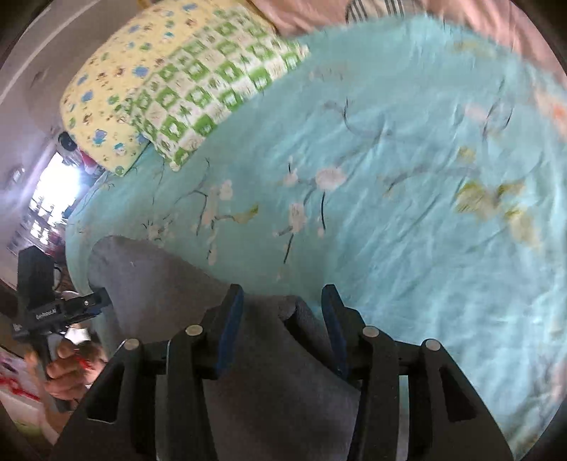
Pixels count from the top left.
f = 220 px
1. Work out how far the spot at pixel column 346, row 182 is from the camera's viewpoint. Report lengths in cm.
15.7 centimeters
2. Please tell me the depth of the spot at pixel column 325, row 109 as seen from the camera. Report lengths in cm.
21.1 centimeters
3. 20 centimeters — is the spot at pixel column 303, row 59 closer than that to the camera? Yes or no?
no
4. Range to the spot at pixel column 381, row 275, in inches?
4.6 inches
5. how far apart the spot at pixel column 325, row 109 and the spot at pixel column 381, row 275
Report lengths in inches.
7.4 inches
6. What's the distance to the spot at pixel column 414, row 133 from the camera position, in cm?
14.4 centimeters
